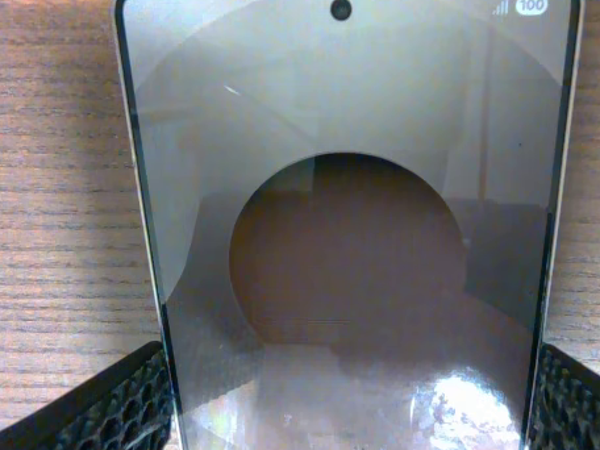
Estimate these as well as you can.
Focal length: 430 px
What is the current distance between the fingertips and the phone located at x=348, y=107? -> 57 millimeters
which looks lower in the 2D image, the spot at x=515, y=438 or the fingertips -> the spot at x=515, y=438
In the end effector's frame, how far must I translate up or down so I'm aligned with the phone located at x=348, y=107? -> up: 56 millimeters
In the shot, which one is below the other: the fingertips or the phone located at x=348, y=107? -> the fingertips
